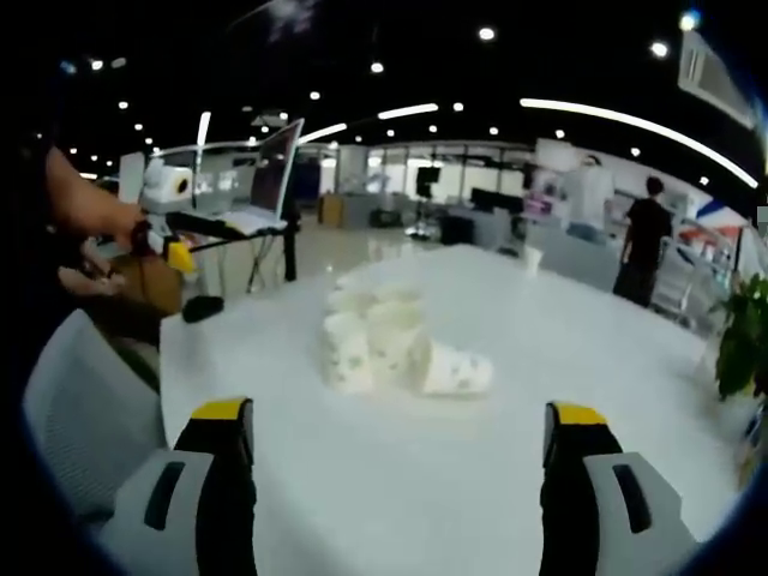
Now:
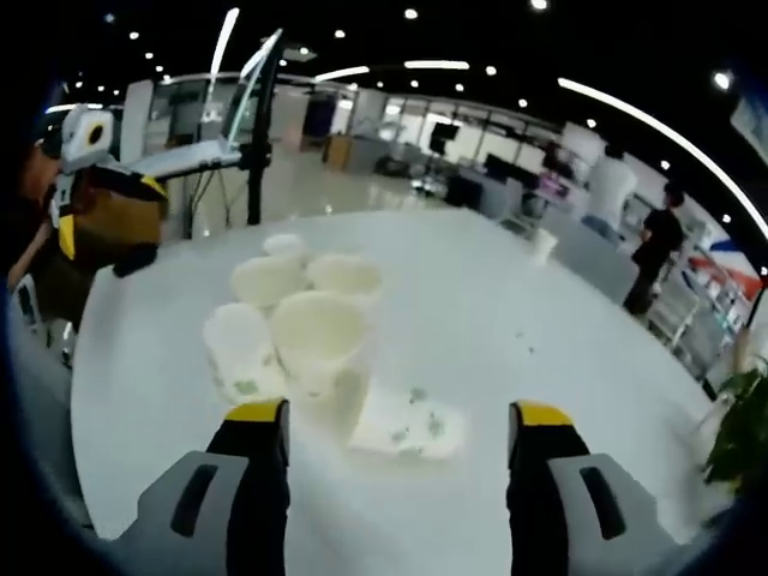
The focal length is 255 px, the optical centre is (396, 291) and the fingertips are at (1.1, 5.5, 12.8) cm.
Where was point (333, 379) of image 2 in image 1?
[406, 352]
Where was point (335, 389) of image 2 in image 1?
[408, 358]
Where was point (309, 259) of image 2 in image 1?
[370, 290]
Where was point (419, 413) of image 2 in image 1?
[463, 357]
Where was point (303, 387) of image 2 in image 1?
[386, 362]
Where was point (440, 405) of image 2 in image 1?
[474, 353]
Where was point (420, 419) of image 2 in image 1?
[465, 360]
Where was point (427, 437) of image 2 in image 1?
[470, 370]
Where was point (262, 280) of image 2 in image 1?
[347, 301]
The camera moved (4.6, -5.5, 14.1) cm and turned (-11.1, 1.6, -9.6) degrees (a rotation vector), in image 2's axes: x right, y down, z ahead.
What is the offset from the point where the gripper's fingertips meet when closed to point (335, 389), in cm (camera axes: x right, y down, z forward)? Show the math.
Same point in image 1: (408, 358)
Lens distortion: small
Corrected for the turn = (408, 358) rotated by (11.1, -1.6, 9.6) degrees = (394, 308)
Parallax in y = 308 - 389 = -81 px
Pixels from centre = 308 - 291 = 17 px
Depth = (focal length · move down - pixels from centre · move ahead) / parallax = (255 · (-5.5) - 17 · 14.1) / (-81) = (-1402.5 - 239.7) / (-81) = -1642.2 / (-81) = 20.3 cm
Right of the camera ≈ -5.2 cm
Down from the camera ≈ 8.4 cm
Offset = (right, down, depth) - fingertips = (-5.2, 8.4, 20.3) - (1.1, 5.5, 12.8) = (-6.3, 2.9, 7.5) cm
Between the fingers? no
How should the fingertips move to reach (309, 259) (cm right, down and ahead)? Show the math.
Same point in image 1: (370, 290)
Lens distortion: too large to triangulate
Estimated depth ≈ 25.0 cm
Right of the camera ≈ -9.0 cm
Down from the camera ≈ -3.3 cm
Offset = (right, down, depth) - fingertips = (-9.0, -3.3, 25.0) - (1.1, 5.5, 12.8) = (-10.1, -8.8, 12.2) cm
Between the fingers? no
